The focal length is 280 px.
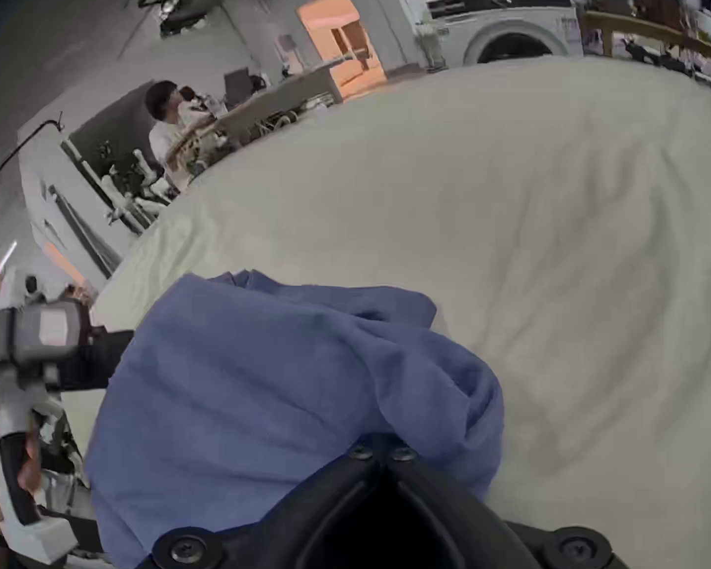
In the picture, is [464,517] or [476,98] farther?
[476,98]

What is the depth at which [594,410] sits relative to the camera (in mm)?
72

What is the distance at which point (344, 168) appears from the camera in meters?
0.311

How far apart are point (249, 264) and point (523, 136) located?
281 millimetres

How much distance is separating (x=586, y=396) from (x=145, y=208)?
352.1cm

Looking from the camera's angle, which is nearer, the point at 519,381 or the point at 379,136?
the point at 519,381

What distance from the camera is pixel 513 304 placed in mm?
114

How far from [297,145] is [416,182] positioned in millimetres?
409

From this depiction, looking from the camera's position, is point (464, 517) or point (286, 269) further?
point (286, 269)

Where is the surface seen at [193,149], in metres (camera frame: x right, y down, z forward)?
(-0.953, -0.804, 1.365)

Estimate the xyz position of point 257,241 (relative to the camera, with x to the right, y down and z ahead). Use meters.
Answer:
(-0.100, -0.045, 0.274)

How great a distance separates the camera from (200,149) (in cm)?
139.4

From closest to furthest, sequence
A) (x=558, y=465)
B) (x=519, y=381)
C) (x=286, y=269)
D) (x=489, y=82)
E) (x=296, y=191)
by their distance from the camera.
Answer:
(x=558, y=465) → (x=519, y=381) → (x=286, y=269) → (x=296, y=191) → (x=489, y=82)

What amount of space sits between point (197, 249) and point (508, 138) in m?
0.405

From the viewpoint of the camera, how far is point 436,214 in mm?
180

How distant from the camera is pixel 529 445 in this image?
0.077 meters

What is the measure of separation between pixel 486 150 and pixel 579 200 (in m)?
0.106

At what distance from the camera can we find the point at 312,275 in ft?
0.630

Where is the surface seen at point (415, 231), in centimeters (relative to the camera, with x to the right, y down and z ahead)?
(3.8, -3.5, 17.7)

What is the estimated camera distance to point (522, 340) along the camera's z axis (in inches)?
4.00

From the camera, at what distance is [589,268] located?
10.6 cm

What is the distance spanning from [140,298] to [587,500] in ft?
1.801

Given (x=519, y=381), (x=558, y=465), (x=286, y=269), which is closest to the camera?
(x=558, y=465)
